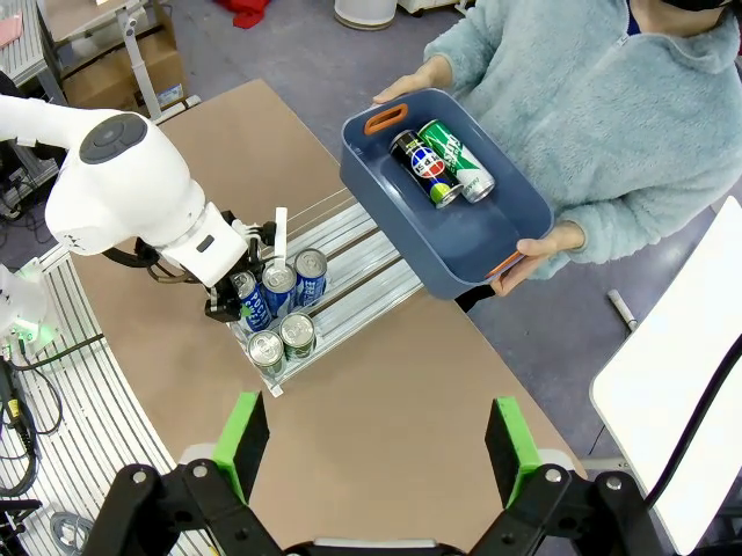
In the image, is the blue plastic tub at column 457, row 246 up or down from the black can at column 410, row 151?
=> Down
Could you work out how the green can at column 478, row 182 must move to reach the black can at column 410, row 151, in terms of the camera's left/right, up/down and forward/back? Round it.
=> Left: 0.10 m; up: 0.05 m; forward: 0.02 m
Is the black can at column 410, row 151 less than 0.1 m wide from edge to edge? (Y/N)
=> Y
